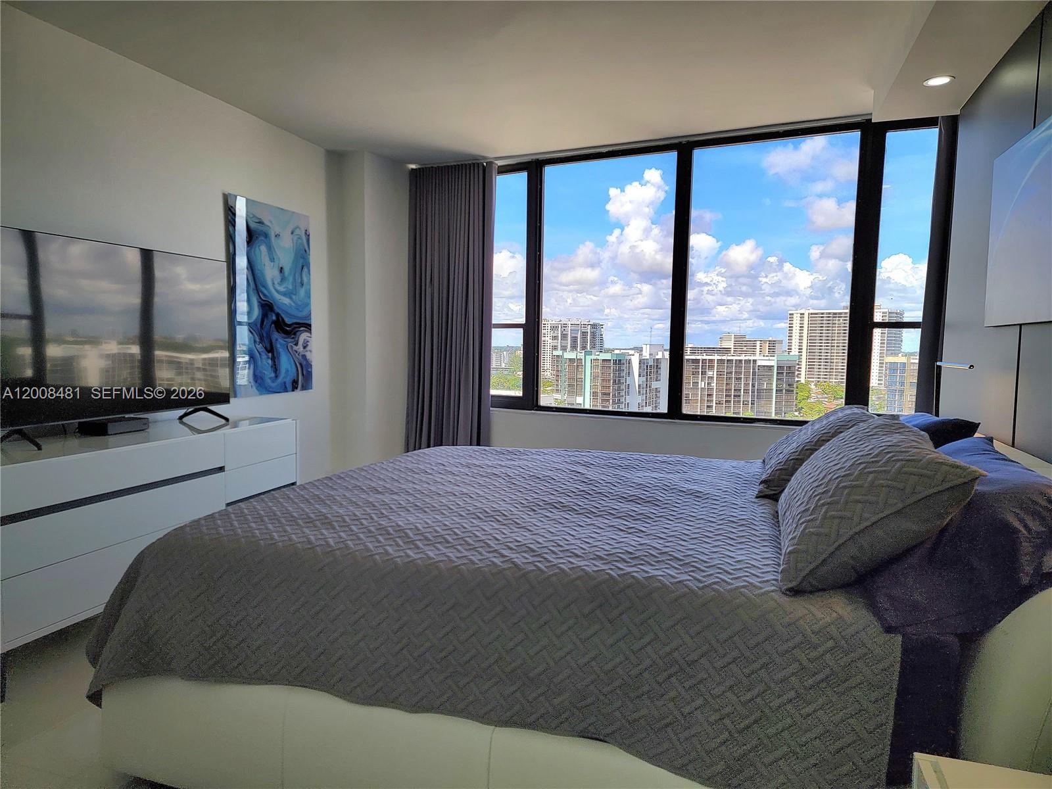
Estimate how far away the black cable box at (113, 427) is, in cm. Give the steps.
Edges: (76, 430), (149, 423)
Physical size ≈ 32.3 cm
Size in pixels = √((149 − 76)² + (430 − 423)²) = 73 px
Focal length ≈ 730 px
Distance = focal length × physical size ÷ size in pixels = 730 × 32.3 ÷ 73 = 323.0 cm
